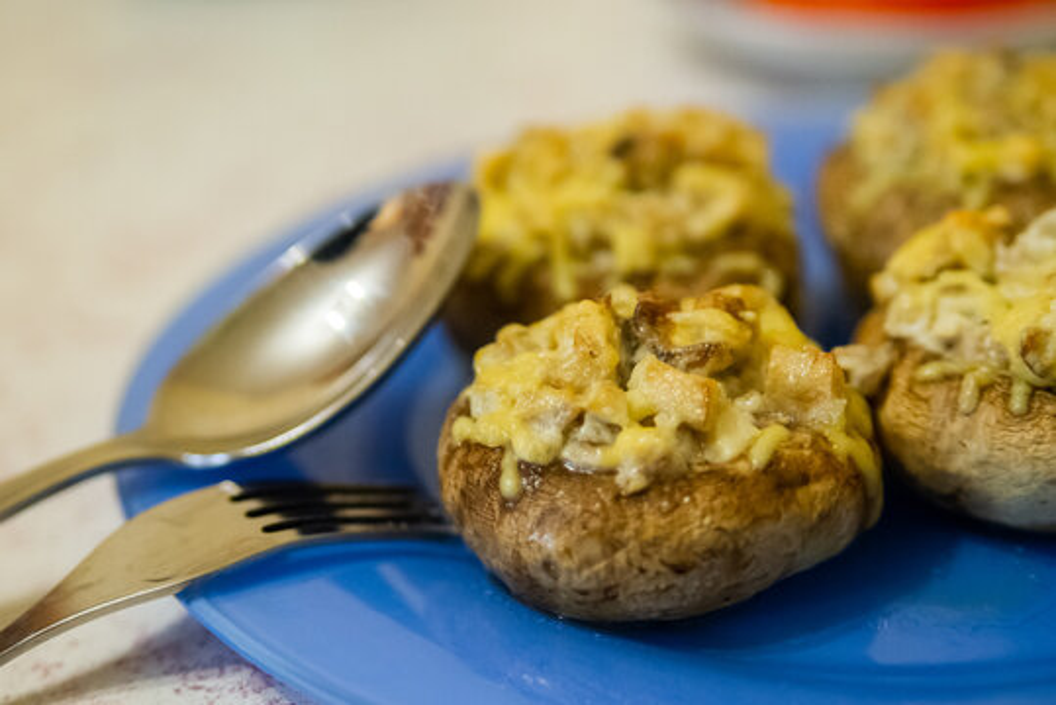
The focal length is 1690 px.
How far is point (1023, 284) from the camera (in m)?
0.232
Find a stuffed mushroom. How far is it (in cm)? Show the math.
Position in the image: (655, 455)
Edges: (439, 470), (870, 439)
Span in the image = √((870 − 439)² + (470 − 439)²) = 432 px
Physical span ≈ 5.6 cm
Distance from the camera = focal length × physical span ÷ span in the image = 1690 × 5.6 ÷ 432 = 21.9 cm
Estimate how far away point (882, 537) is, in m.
0.236
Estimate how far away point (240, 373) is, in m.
0.268
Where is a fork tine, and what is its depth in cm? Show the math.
Position in the image: (318, 490)
Edges: (236, 494), (420, 490)
Span in the image = √((420 − 236)² + (494 − 490)²) = 184 px
Physical span ≈ 2.7 cm
Distance from the camera = focal length × physical span ÷ span in the image = 1690 × 2.7 ÷ 184 = 24.8 cm
